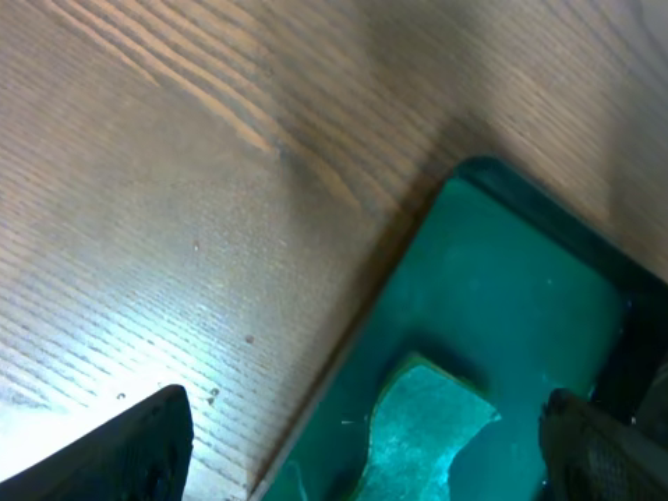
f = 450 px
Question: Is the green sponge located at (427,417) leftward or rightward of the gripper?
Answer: Right

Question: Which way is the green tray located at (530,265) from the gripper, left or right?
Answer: Right

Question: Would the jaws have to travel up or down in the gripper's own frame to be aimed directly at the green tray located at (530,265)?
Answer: Down

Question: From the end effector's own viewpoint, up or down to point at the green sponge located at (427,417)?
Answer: Down

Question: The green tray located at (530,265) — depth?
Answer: 0.313 meters

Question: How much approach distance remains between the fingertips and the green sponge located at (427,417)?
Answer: 0.126 meters

